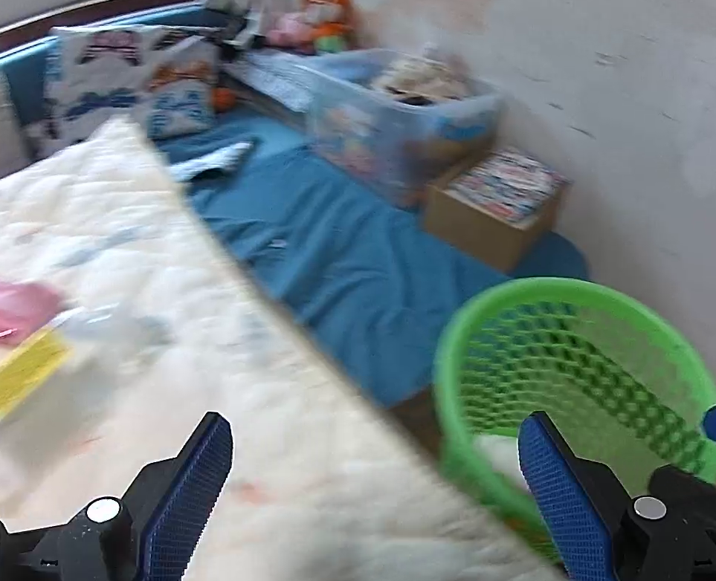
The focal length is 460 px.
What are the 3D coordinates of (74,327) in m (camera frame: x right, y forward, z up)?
(-0.213, 0.296, -0.026)

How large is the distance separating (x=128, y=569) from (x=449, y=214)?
2.805ft

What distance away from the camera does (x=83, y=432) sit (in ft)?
0.77

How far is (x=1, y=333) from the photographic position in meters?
0.26

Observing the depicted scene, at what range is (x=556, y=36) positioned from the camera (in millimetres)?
790

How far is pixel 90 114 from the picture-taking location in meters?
1.19

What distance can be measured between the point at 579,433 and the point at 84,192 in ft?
2.08

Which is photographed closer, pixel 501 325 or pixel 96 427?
pixel 96 427

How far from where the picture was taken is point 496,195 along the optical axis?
35.59 inches

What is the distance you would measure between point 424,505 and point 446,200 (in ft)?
2.31

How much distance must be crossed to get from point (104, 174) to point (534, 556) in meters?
0.52

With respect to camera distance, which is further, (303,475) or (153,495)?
(303,475)

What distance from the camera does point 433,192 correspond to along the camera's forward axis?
0.86m

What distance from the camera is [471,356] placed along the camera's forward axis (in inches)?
15.94

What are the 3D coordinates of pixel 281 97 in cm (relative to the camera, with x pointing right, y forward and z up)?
(-22.7, 125.2, 56.7)

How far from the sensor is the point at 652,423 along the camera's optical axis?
389mm

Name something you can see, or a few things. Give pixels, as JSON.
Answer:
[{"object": "white quilt", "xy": [240, 463]}]

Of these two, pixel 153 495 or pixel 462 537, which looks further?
pixel 462 537
